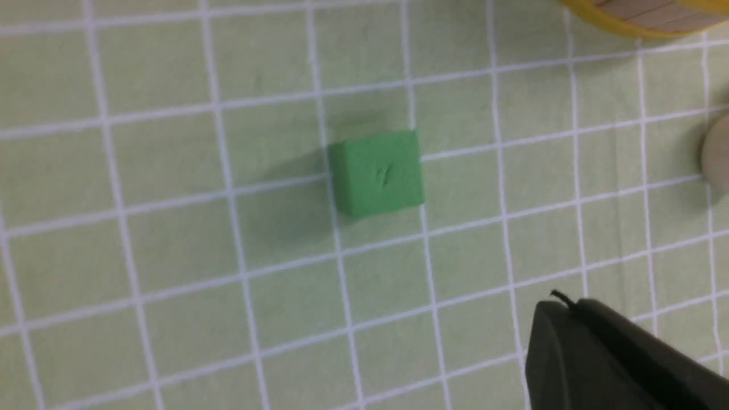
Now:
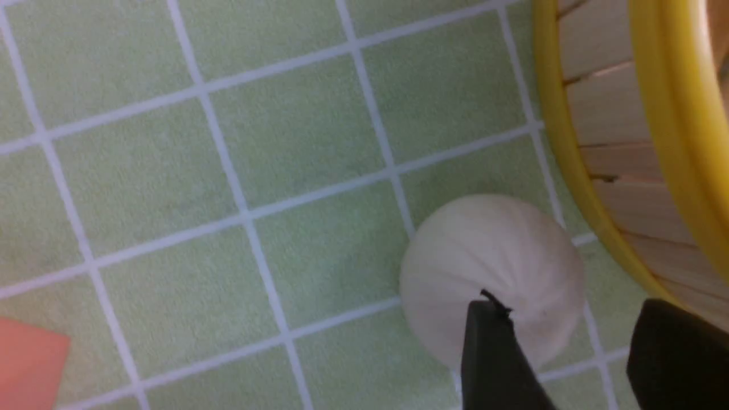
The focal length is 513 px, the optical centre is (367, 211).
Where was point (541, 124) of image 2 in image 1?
out of view
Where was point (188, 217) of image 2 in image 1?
out of view
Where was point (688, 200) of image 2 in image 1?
out of view
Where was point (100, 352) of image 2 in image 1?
out of view
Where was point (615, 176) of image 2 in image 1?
out of view
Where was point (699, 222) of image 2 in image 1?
out of view
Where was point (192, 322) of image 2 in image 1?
out of view
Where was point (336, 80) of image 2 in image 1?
out of view
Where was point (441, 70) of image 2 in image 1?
out of view
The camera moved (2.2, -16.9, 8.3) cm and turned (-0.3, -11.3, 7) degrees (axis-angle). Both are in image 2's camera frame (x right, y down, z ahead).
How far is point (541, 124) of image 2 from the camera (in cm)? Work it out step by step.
Same point in image 1: out of view, so can't triangulate
Estimated depth: about 16.6 cm
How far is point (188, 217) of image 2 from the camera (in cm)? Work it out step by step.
Same point in image 1: out of view, so can't triangulate
Estimated depth: about 15.8 cm
